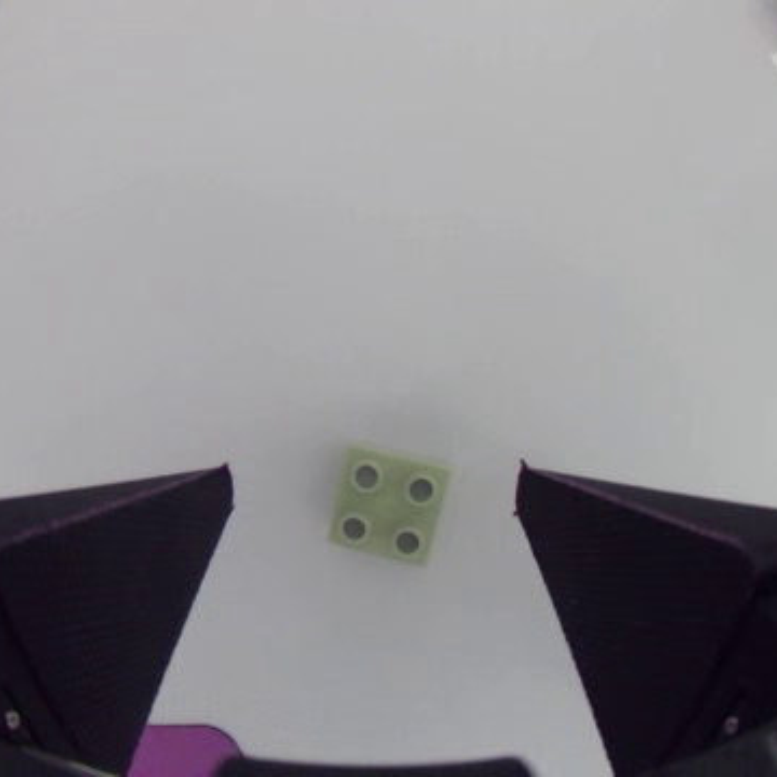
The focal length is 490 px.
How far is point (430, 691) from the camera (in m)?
0.145
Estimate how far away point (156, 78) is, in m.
0.197
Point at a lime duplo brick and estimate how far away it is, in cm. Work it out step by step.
Pixel: (393, 512)
Opposite edges: (337, 492), (438, 516)
Apparent span = √((438 - 337)² + (516 - 492)²) = 104 px
True span ≈ 3.2 cm
Distance = focal length · true span / apparent span = 490 · 3.2 / 104 = 15.1 cm
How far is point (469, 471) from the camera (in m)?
0.155
